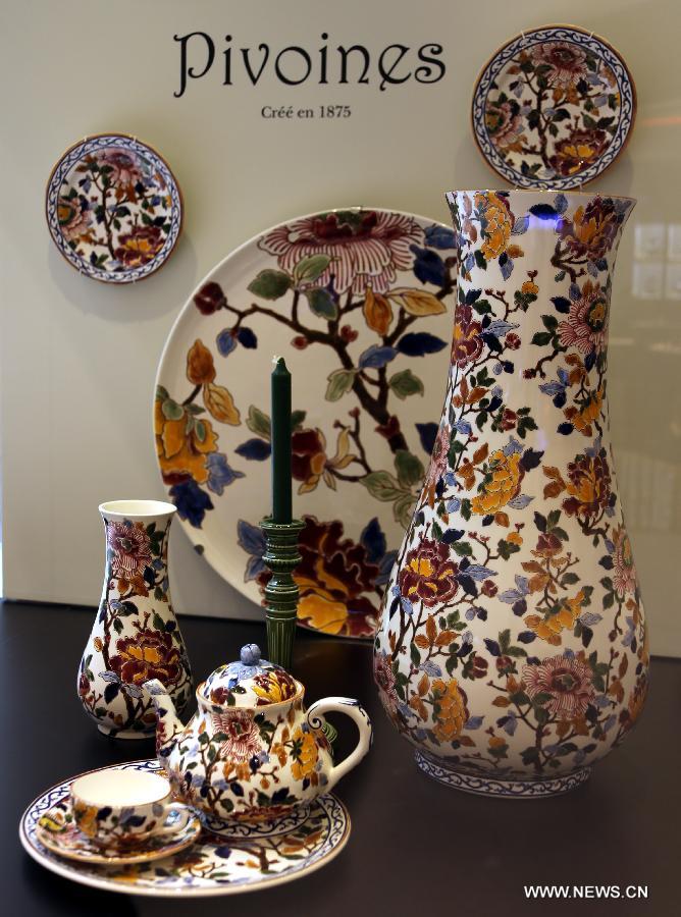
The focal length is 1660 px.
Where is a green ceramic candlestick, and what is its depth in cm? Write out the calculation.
Location: (280, 588)
Opposite edges: (282, 523), (282, 665)
Size in pixels = 665 - 523 = 142 px
Real size ≈ 16.6 cm
Distance from the camera = focal length × real size / size in pixels = 1660 × 16.6 / 142 = 194.1 cm
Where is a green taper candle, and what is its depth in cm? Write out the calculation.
Location: (281, 442)
Opposite edges: (281, 357), (281, 524)
Size in pixels = 524 - 357 = 167 px
Real size ≈ 19.0 cm
Distance from the camera = focal length × real size / size in pixels = 1660 × 19.0 / 167 = 188.9 cm
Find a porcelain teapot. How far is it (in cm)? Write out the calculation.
Location: (252, 746)
Opposite edges: (156, 742), (366, 752)
Size in pixels = √((366 - 156)² + (752 - 742)²) = 210 px
Real size ≈ 21.7 cm
Distance from the camera = focal length × real size / size in pixels = 1660 × 21.7 / 210 = 171.5 cm
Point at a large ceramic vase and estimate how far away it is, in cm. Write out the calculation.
Location: (518, 517)
Opposite edges: (502, 794), (538, 195)
Size in pixels = √((538 - 502)² + (794 - 195)²) = 600 px
Real size ≈ 63.9 cm
Distance from the camera = focal length × real size / size in pixels = 1660 × 63.9 / 600 = 176.8 cm
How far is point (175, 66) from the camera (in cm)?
242.0
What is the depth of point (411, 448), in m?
2.374
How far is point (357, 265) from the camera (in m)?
2.349
